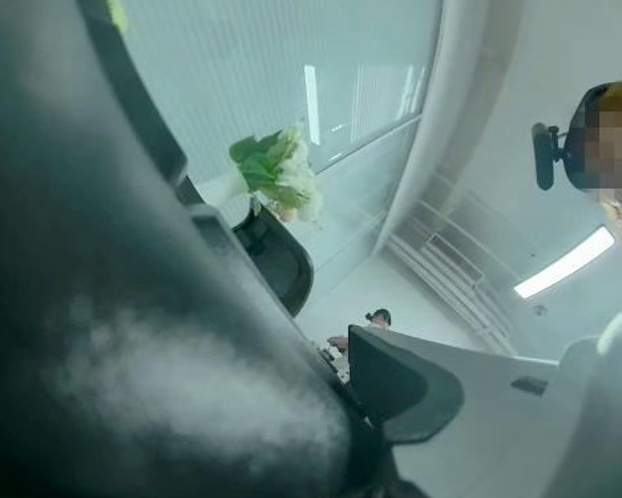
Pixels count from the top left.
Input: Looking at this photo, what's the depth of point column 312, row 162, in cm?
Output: 81
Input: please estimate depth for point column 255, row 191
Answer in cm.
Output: 40
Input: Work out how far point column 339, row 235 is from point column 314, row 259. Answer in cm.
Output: 28
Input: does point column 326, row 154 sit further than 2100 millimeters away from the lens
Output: no
